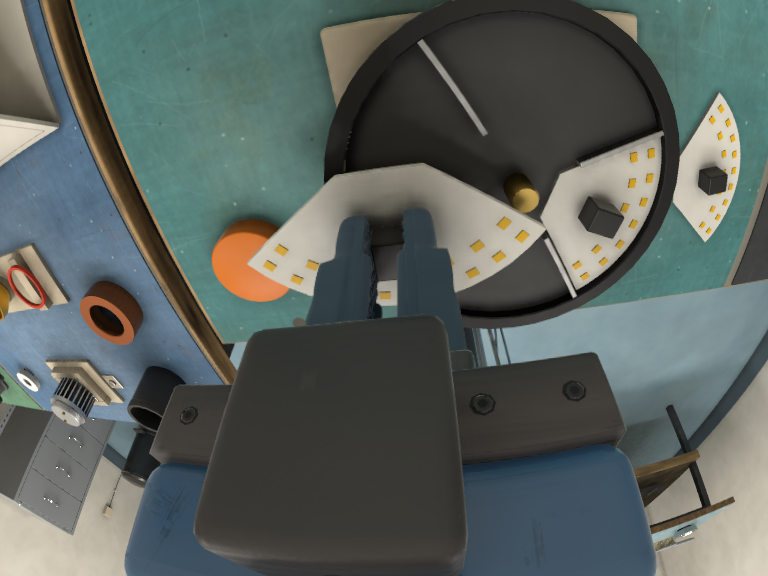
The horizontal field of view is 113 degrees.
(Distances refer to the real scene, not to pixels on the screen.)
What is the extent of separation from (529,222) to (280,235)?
0.344 ft

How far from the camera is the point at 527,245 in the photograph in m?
0.160

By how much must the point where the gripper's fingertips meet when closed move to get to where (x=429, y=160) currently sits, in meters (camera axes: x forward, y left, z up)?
(0.014, -0.018, 0.040)

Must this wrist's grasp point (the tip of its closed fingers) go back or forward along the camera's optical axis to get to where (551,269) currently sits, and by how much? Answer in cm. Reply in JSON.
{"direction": "forward", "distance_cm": 5.2}

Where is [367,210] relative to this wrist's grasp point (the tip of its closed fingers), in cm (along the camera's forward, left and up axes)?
(-0.5, 0.9, 1.2)

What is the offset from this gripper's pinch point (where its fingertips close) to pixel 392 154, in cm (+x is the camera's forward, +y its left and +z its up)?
(1.3, -0.1, 4.2)

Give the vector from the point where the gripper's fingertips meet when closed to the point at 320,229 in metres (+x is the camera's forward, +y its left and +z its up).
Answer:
(0.001, 0.029, 0.005)

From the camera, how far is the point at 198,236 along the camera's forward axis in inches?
9.76

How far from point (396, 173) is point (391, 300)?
6.4cm

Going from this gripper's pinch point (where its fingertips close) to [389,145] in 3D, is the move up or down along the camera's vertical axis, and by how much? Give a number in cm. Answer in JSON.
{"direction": "up", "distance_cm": 4.5}

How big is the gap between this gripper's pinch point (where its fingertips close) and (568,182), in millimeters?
95

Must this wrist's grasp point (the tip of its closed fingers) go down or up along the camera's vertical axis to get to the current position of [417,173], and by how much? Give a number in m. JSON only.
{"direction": "up", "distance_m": 0.024}

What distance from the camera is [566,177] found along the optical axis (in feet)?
0.556

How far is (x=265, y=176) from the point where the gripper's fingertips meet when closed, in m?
0.108

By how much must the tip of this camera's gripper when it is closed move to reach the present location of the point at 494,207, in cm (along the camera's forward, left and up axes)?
(-0.8, -4.2, 1.3)

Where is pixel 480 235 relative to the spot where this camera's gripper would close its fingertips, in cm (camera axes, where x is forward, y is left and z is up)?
(0.1, -3.8, 0.3)

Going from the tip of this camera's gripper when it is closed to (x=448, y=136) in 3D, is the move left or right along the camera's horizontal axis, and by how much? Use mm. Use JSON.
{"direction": "right", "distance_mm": 26}

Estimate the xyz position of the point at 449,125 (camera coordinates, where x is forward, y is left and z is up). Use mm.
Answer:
(160, -29, 72)

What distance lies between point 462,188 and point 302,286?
85mm

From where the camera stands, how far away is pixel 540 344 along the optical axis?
1527 millimetres
